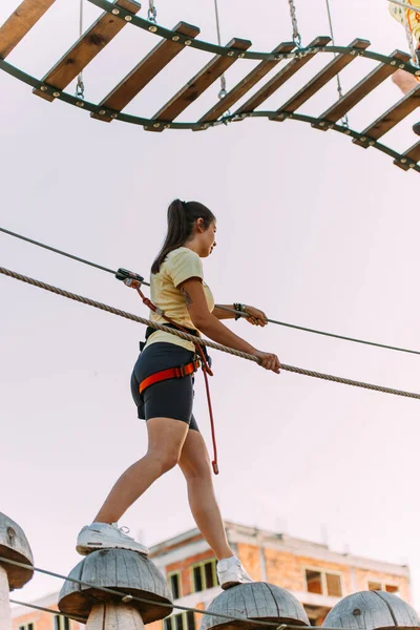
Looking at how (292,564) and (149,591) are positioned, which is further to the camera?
(292,564)

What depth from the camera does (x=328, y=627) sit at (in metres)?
4.66

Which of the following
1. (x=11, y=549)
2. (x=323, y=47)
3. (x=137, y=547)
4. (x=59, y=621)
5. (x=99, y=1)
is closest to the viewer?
(x=11, y=549)

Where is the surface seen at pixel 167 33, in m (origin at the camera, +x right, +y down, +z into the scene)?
(-0.24, -1.57, 5.86)

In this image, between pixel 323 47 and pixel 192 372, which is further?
pixel 323 47

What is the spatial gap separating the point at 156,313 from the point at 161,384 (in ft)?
1.25

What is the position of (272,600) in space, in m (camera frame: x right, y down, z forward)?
(0.27, 1.23, 4.53)

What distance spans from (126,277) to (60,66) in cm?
164

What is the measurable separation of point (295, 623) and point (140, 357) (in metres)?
1.40

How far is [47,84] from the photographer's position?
19.7 ft

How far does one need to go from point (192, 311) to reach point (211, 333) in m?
0.14

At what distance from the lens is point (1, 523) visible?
12.1 feet

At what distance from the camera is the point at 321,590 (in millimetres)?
39219

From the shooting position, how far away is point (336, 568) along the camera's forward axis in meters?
40.0

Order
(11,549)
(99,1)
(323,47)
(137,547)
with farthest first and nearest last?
(323,47)
(99,1)
(137,547)
(11,549)

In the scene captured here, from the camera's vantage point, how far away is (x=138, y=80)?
20.3 ft

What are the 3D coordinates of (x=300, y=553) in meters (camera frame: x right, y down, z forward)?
(3.34, 8.80, 38.78)

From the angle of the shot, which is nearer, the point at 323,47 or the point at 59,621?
the point at 323,47

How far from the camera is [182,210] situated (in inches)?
209

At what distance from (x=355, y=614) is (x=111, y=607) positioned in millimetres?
1230

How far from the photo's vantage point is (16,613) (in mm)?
37344

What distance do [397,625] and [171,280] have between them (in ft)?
6.15

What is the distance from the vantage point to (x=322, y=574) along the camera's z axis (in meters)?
39.6
